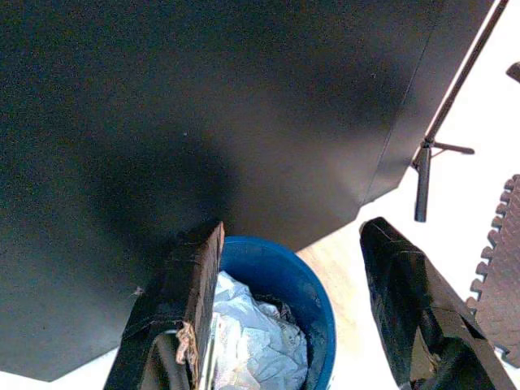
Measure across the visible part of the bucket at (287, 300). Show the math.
True size: about 23.0 cm
Endpoints: (244, 237), (332, 366)
Size in pixels = sqrt((332 - 244)^2 + (366 - 237)^2) = 156 px
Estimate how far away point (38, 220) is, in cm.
35.8
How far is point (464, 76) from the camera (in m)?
0.761
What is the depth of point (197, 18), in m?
0.295
